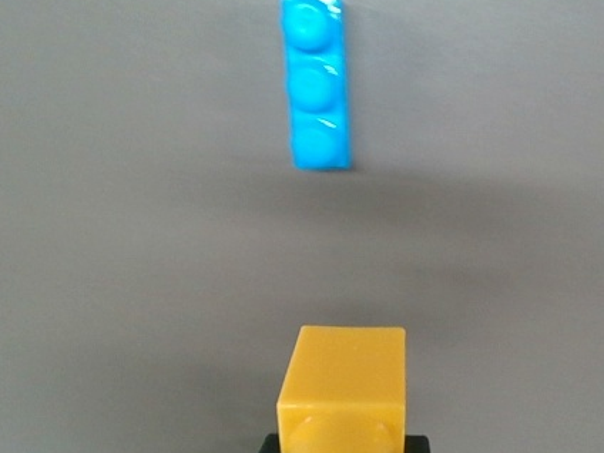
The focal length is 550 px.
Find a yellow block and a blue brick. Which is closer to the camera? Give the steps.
Yellow block: pixel (342, 391), depth ≈ 13.8 cm
Blue brick: pixel (311, 16), depth ≈ 28.8 cm
Compare the depths: 13.8 < 28.8
Closer to the camera: yellow block
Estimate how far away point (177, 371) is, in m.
0.414
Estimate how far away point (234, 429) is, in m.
0.429
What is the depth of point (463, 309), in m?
0.394
